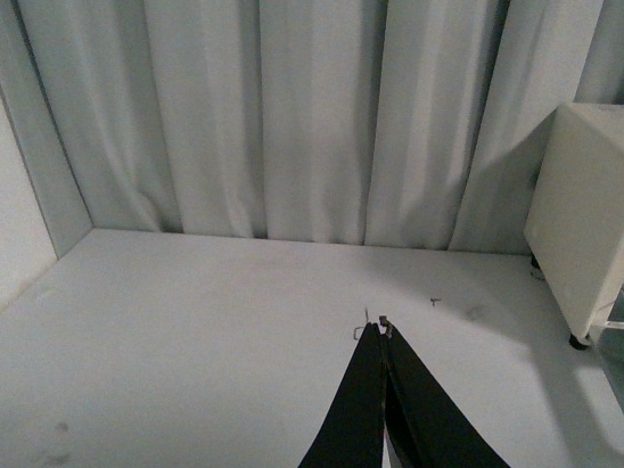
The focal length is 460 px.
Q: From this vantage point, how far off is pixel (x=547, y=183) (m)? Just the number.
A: 0.492
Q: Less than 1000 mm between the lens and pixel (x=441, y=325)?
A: Yes.
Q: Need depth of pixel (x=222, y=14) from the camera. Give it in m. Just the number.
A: 0.455
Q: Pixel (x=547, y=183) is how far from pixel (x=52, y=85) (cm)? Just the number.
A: 56.1
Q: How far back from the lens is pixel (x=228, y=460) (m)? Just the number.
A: 0.358
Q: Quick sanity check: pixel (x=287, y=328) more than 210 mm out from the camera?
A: Yes.
